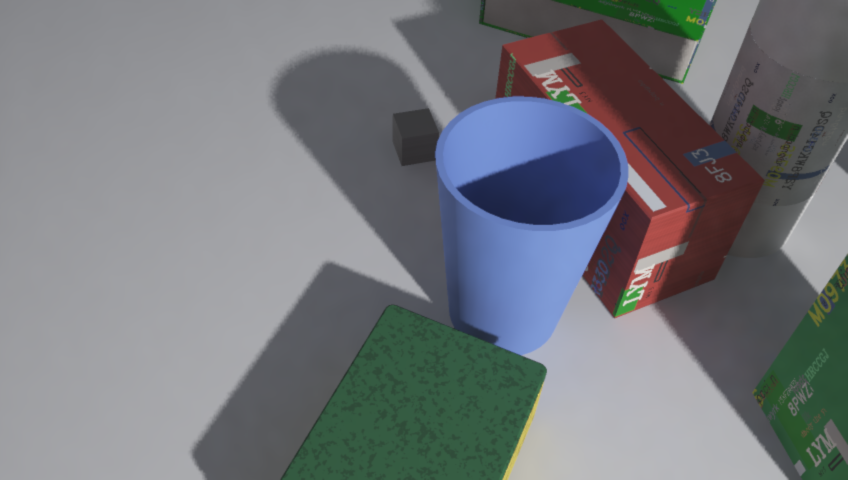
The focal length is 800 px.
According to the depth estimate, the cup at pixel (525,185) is 36.8 centimetres from the camera.
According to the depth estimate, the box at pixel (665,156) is 36.1 centimetres from the camera.
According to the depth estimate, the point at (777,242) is 41.5 centimetres from the camera.
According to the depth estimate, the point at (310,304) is 39.1 centimetres from the camera.
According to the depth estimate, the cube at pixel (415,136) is 44.1 centimetres from the camera.
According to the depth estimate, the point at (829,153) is 36.7 centimetres from the camera.
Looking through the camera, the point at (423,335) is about 33.5 centimetres away.
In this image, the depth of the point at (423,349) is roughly 33.0 centimetres.
